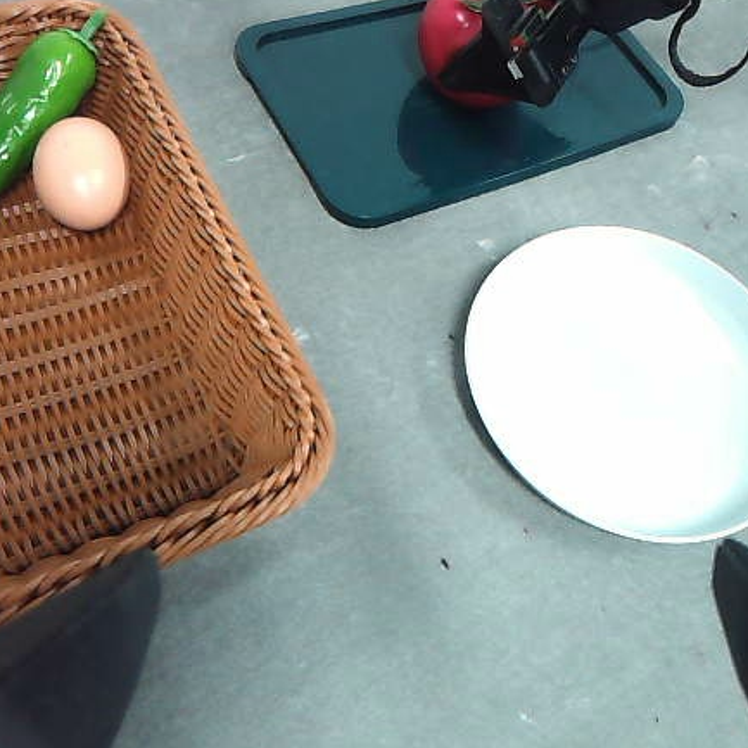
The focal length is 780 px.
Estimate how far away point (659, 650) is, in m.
0.362
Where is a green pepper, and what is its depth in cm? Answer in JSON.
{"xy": [52, 78], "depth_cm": 37.8}
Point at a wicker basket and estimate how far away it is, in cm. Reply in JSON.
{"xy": [99, 394], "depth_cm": 35.9}
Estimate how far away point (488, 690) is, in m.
0.339
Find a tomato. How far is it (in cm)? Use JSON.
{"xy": [451, 23], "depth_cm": 45.3}
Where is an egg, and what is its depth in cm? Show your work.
Position in the image: (78, 164)
Edges: (81, 118), (81, 228)
Size in the image = 228 - 118 = 110 px
Physical size ≈ 5.2 cm
Depth = focal length · physical size / size in the image = 780 · 5.2 / 110 = 36.9 cm
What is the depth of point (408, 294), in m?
0.431
